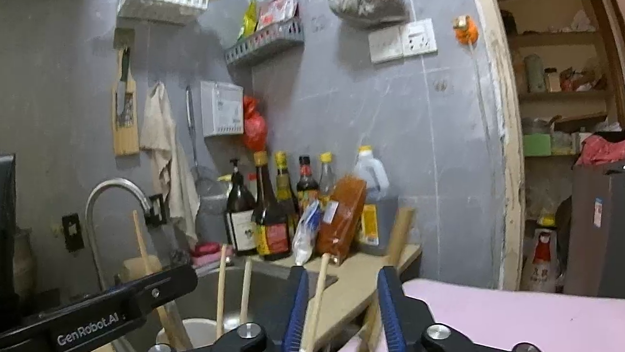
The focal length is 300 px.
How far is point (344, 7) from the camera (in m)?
0.61
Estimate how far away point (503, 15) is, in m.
1.46
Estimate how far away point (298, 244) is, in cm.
67.6
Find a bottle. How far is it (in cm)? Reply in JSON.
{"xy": [240, 207], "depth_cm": 76.5}
